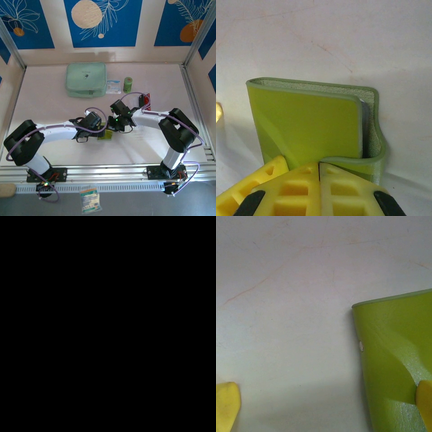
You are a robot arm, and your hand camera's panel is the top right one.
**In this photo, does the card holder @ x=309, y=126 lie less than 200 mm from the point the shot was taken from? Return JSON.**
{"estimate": true}

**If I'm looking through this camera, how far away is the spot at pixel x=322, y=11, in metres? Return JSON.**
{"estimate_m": 0.080}

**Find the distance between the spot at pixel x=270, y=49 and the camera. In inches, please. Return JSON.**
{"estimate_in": 4.1}

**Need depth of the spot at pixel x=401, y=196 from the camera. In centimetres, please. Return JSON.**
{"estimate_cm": 9.3}

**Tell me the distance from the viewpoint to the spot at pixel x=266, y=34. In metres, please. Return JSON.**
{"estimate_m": 0.102}

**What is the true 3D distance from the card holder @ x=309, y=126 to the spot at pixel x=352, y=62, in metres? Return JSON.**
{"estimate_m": 0.037}

